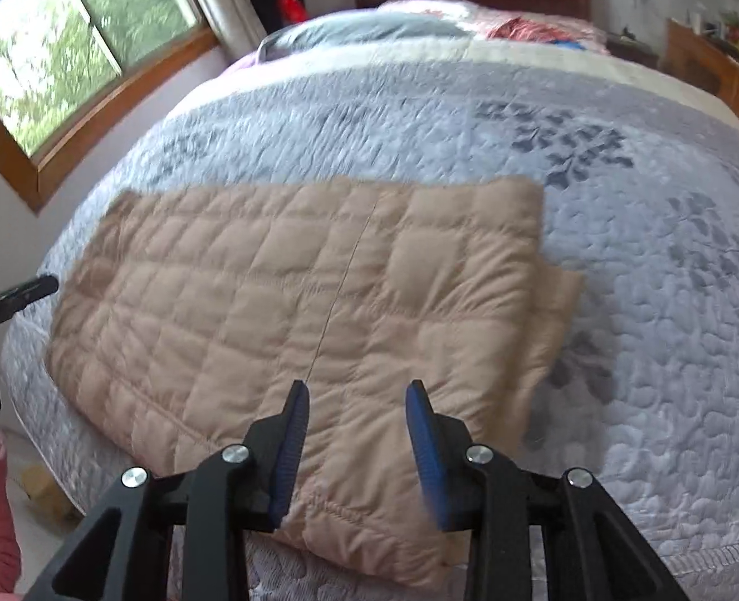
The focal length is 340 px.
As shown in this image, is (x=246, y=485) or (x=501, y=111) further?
(x=501, y=111)

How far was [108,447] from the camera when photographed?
245mm

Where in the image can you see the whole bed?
(664, 333)

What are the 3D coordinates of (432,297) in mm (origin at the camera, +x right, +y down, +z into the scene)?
(37, -2, 199)

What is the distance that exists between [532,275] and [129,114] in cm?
181.2

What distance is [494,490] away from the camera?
6.3 cm

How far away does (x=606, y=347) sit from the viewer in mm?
194

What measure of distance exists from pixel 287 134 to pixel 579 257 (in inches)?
16.01

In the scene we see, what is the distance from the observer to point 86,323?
0.274 meters

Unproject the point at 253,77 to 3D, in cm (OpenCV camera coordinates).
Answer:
(-28.5, -56.4, 69.5)

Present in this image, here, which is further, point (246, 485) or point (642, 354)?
point (642, 354)

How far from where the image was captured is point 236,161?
1.437ft

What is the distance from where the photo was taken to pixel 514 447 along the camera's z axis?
16.2 cm

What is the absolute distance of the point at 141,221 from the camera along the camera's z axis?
33.8 cm

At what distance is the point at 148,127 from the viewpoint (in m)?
1.288

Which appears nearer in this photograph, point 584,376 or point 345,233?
point 584,376

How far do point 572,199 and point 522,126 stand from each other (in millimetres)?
136

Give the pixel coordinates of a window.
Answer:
(68, 43)

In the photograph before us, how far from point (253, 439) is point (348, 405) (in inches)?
4.04
